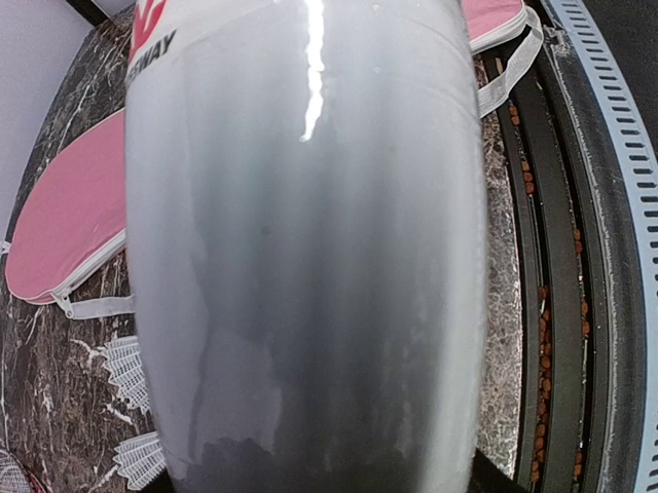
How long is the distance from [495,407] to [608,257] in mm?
119

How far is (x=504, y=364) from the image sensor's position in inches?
7.20

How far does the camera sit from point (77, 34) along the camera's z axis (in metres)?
0.57

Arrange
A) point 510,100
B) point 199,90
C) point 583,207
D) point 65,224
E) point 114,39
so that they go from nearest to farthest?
point 199,90
point 583,207
point 510,100
point 65,224
point 114,39

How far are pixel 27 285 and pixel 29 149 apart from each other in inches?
13.77

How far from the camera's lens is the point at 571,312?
0.578 feet

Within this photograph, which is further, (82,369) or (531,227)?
(82,369)

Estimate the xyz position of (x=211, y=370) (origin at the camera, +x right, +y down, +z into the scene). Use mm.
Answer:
(-18, 20, 54)

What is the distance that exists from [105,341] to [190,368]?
30.4cm

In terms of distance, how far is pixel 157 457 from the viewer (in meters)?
0.19

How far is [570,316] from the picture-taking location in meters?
0.18

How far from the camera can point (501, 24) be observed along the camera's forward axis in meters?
0.22

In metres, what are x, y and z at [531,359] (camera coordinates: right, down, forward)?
(0.126, 0.067, 0.178)

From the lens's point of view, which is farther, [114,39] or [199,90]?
[114,39]

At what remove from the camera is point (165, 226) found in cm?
5.5

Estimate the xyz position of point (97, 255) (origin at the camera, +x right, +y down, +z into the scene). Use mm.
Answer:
(-215, 7, 293)

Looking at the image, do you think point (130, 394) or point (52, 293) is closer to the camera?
point (130, 394)

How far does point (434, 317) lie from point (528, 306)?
0.17 meters

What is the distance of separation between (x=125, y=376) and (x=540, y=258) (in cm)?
28.4

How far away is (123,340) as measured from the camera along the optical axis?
22.7 cm

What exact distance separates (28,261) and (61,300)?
0.11 metres

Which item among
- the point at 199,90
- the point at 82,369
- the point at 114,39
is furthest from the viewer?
the point at 114,39

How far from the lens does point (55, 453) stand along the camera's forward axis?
0.911ft
